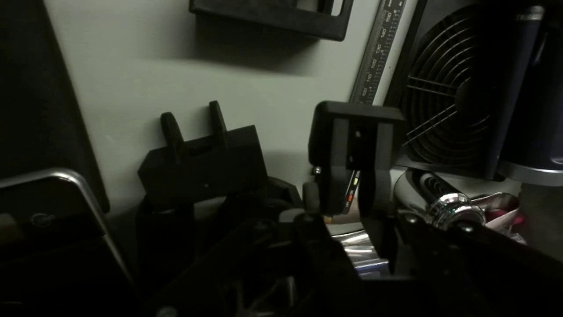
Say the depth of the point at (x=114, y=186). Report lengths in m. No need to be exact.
0.23 metres
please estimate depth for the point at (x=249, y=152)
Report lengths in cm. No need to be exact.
20 centimetres
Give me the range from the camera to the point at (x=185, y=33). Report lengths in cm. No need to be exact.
20 centimetres
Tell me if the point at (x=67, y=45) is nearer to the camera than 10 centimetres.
no
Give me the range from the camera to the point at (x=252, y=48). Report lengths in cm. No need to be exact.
21 centimetres
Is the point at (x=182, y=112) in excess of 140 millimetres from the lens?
yes
